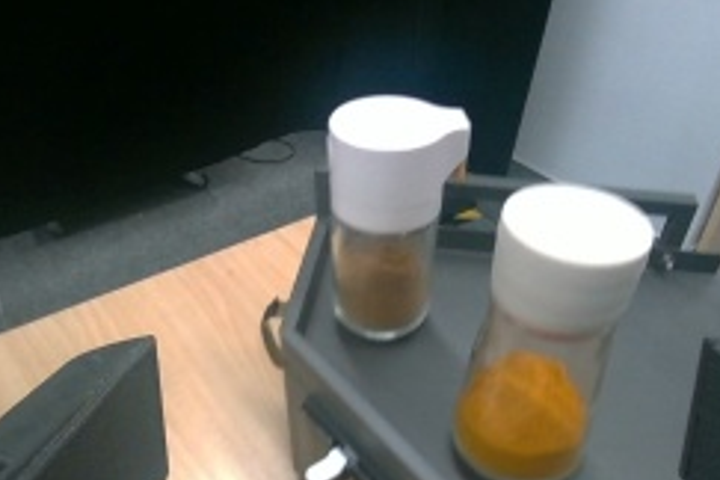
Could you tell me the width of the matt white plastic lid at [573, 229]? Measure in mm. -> about 51 mm
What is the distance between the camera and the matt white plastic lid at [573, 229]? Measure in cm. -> about 23.6 cm
